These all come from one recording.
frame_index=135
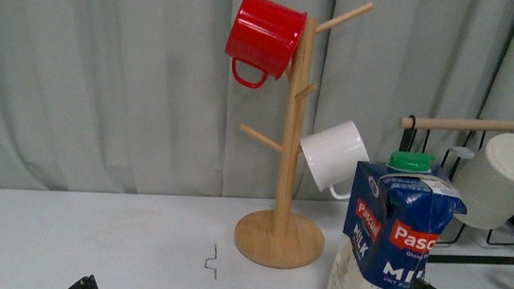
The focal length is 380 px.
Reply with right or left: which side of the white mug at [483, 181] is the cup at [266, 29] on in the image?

left

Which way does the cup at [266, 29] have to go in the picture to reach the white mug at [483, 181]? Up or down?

down

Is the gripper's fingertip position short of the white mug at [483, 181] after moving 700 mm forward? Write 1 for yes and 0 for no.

0

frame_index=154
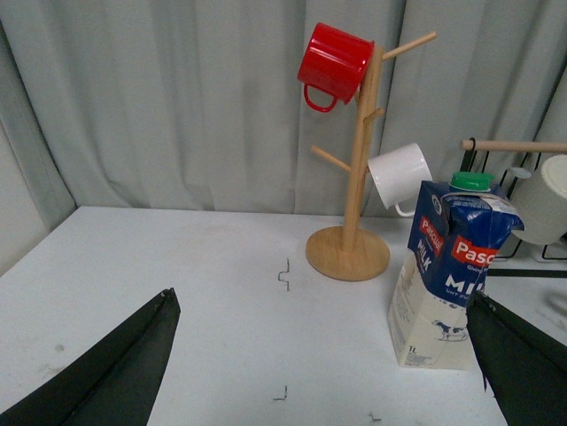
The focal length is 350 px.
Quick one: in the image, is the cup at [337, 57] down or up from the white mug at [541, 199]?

up

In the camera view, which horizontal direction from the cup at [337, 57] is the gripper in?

left

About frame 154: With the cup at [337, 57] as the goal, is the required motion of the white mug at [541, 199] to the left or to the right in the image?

left

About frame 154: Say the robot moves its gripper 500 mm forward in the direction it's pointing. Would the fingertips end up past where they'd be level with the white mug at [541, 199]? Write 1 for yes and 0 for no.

1

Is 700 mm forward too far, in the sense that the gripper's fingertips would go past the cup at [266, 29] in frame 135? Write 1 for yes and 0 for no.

1

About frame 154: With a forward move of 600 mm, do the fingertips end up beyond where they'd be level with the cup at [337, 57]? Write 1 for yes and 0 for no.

1

